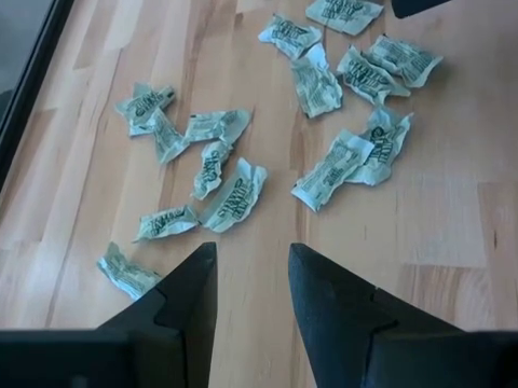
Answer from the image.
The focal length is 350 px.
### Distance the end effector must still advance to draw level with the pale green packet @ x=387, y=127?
5.1 inches ahead.

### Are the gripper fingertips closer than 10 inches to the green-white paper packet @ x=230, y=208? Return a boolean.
True

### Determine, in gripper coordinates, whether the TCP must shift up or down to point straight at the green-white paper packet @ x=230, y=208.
It's down.

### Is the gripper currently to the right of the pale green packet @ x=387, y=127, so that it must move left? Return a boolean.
False

